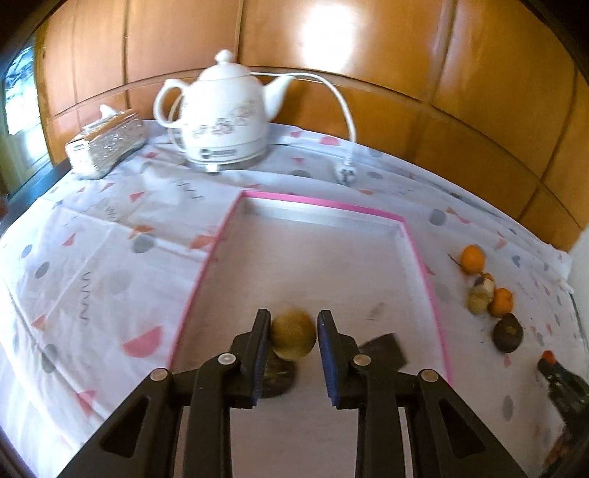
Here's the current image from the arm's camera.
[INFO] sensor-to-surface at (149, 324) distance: 150 mm
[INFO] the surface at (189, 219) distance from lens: 236 mm
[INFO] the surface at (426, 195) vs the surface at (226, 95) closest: the surface at (226, 95)
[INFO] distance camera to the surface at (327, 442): 108 mm
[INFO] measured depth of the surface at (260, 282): 189 mm
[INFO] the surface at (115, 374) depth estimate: 114 mm
